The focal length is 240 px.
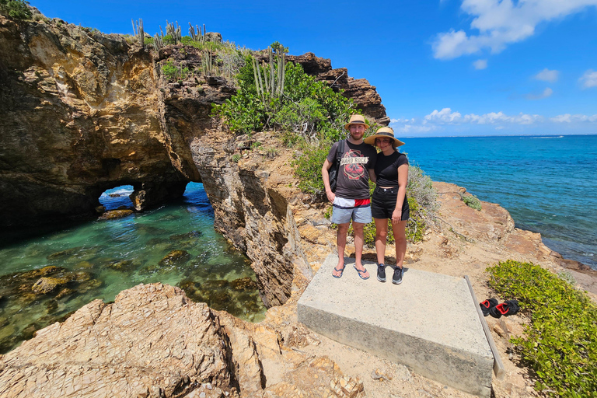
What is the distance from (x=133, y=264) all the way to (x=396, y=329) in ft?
35.4

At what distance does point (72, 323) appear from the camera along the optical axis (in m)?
2.48

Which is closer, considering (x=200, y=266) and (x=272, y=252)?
(x=272, y=252)

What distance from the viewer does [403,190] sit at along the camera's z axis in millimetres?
3244

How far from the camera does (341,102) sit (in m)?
8.51

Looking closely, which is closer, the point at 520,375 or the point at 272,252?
the point at 520,375

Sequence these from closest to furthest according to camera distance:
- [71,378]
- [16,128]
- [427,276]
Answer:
1. [71,378]
2. [427,276]
3. [16,128]

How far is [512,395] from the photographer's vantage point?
2539 millimetres

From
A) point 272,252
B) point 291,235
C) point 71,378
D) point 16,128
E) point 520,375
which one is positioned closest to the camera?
point 71,378

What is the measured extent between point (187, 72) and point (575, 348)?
13.7 meters

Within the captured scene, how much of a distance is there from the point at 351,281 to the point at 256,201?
16.3 ft

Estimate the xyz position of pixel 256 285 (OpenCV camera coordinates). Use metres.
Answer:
(-1.50, 3.06, 8.44)

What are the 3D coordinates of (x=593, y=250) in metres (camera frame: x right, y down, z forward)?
(12.75, 2.23, 10.32)

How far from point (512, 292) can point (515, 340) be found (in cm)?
132

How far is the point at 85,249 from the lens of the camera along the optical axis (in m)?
11.4

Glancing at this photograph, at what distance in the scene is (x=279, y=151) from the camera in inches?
283

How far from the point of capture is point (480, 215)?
982 cm

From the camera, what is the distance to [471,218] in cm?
952

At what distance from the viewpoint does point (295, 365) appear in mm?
2779

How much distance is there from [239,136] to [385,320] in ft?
24.1

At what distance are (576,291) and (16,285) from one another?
15484 millimetres

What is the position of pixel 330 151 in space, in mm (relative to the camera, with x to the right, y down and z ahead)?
(502, -732, 3719)

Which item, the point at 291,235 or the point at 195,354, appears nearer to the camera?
the point at 195,354
